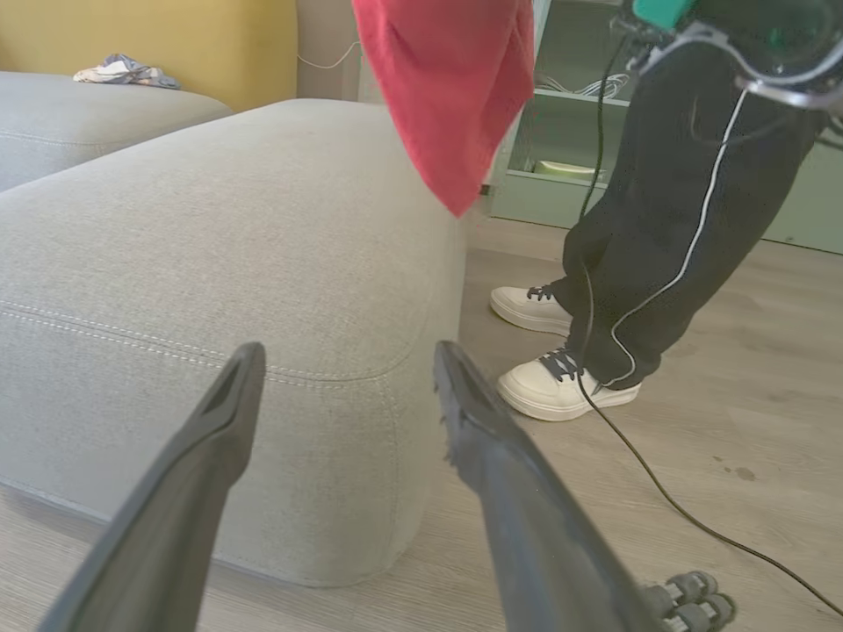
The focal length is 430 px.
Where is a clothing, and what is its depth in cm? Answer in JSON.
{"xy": [663, 240], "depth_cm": 57.2}
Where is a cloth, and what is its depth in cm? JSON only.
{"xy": [120, 71], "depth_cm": 100.6}
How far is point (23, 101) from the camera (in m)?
0.833
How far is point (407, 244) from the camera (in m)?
0.433
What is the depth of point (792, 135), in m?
0.447
